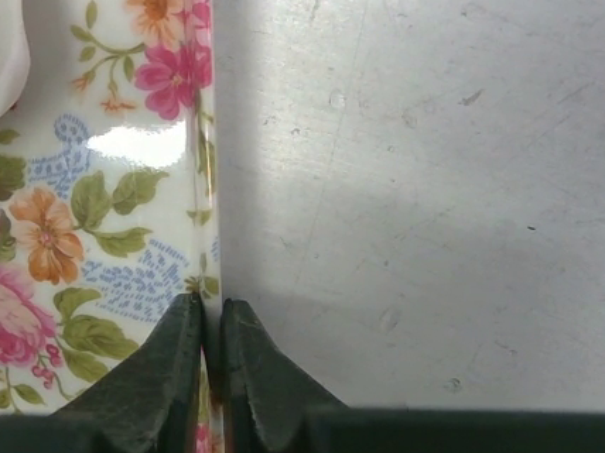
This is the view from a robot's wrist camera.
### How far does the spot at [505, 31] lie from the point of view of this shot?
0.119 meters

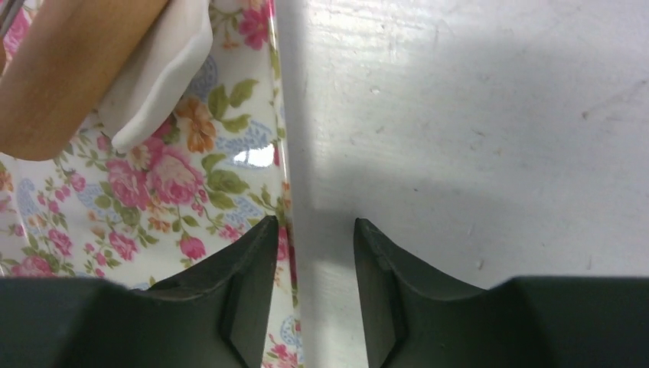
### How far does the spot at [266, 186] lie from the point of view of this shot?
0.155 meters

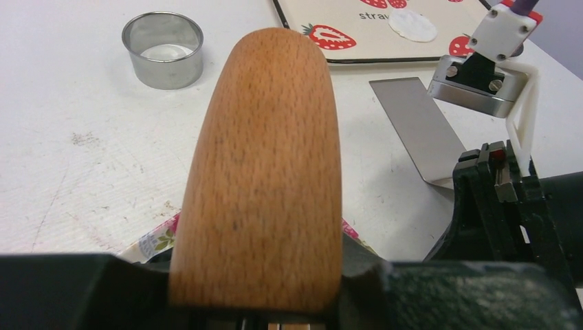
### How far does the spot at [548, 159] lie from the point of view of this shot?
0.340 meters

